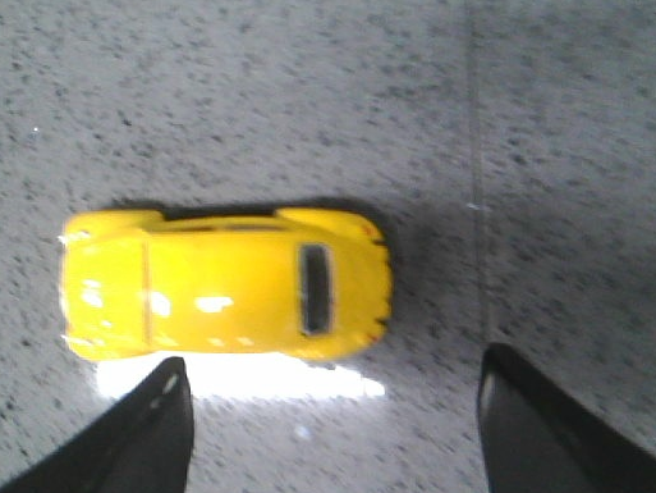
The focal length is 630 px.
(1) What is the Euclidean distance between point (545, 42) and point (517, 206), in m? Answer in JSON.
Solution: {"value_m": 0.054}
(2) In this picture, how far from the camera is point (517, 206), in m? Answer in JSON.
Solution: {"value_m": 0.206}
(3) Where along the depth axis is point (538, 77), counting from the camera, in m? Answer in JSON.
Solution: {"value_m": 0.204}
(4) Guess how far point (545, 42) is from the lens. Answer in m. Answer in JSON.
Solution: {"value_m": 0.204}
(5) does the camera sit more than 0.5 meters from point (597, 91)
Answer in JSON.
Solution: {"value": false}
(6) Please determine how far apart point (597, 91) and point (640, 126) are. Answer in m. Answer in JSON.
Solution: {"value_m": 0.017}
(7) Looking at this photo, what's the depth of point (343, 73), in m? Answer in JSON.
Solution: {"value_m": 0.212}
